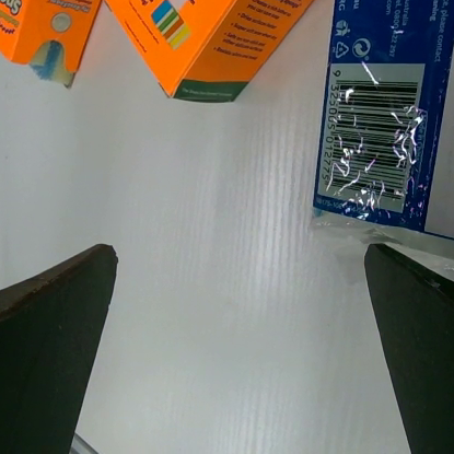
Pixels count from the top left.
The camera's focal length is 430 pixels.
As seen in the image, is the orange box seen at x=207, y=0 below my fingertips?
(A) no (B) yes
A

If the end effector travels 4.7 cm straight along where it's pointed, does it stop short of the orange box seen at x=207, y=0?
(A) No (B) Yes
B

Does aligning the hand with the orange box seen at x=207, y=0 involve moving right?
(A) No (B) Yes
A

